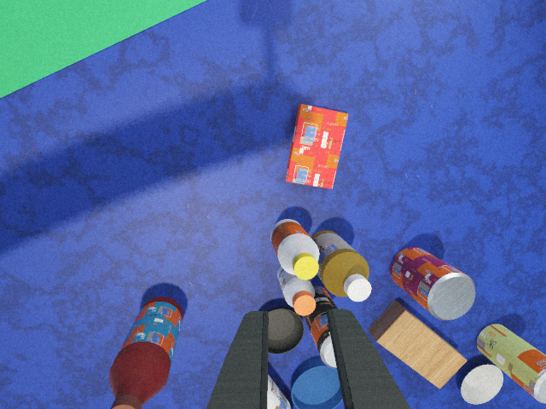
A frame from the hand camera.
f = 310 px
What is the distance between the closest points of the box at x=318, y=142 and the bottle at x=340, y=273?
7.0 cm

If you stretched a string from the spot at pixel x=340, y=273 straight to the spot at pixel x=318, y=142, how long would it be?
19.0 cm

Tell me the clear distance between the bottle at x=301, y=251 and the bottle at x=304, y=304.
1.7 cm

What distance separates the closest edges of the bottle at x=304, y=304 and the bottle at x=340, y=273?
1.4 cm

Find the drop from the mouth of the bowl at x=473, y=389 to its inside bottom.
1.8 cm

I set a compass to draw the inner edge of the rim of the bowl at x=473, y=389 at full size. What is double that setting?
8.7 cm

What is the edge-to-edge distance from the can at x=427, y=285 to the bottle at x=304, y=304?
15.0 cm

